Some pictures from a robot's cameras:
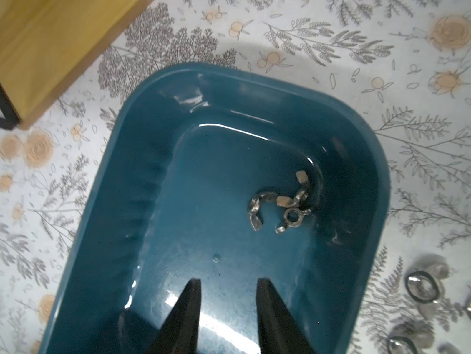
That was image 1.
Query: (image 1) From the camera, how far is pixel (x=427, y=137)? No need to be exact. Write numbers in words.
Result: sixteen centimetres
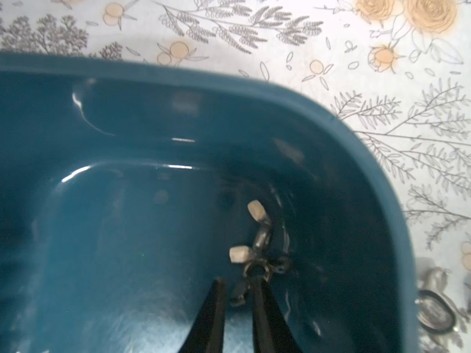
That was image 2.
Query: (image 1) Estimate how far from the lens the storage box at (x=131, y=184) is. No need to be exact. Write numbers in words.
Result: fifteen centimetres
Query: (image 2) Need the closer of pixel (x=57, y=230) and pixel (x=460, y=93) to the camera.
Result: pixel (x=57, y=230)
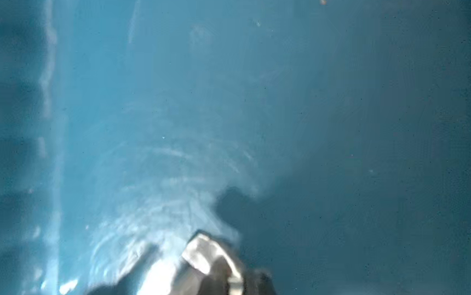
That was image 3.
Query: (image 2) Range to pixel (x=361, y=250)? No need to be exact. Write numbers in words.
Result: six centimetres
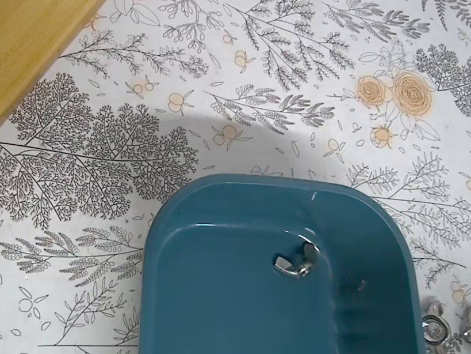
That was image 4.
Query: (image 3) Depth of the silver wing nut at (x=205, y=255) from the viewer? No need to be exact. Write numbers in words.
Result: eleven centimetres
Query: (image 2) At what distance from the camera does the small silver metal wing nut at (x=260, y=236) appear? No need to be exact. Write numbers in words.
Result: eleven centimetres
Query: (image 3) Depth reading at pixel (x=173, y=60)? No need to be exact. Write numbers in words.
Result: eleven centimetres
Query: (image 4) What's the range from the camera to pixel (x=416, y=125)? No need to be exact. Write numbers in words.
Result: thirty-eight centimetres
